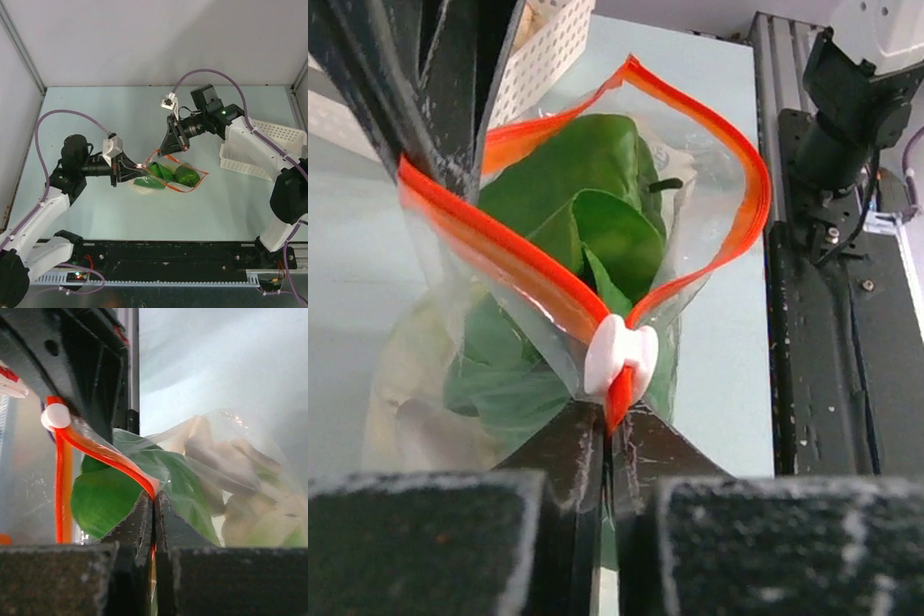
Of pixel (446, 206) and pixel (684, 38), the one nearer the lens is pixel (446, 206).
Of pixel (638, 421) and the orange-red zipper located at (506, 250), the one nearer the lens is pixel (638, 421).
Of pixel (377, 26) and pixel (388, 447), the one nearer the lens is pixel (377, 26).
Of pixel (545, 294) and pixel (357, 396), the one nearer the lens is pixel (545, 294).
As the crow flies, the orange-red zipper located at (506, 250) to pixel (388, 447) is 27.1 centimetres.
